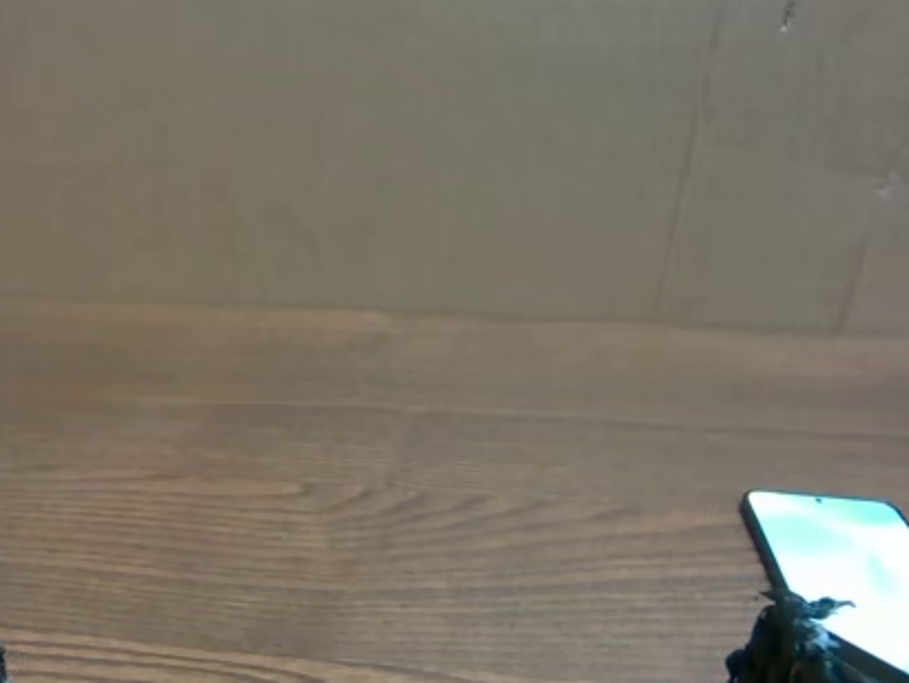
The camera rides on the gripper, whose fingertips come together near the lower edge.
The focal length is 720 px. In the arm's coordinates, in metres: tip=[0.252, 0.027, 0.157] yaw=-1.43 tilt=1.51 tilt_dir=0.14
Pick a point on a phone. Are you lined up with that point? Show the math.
Phone: at (843, 551)
Going straight down, the gripper lands: below the image
Gap right in the image ≈ 0.239 m
Gap up in the image ≈ 0.198 m
Image right, in the arm's axes = (cos(yaw), sin(yaw)) = (cos(-1.43), sin(-1.43)) = (0.140, -0.990)
Image up, in the arm's axes = (-sin(yaw), cos(yaw)) = (0.990, 0.140)
Move = gap right × image right + gap up × image up = 0.239 × (0.140, -0.990) + 0.198 × (0.990, 0.140) = (0.229, -0.209) m
Target = tip + move = (0.252, 0.027) + (0.229, -0.209) = (0.481, -0.182) m
Distance to move = √(0.229² + (-0.209)²) = 0.310 m
Lined up (within 0.02 m)? 0.310 ≥ 0.02, so no
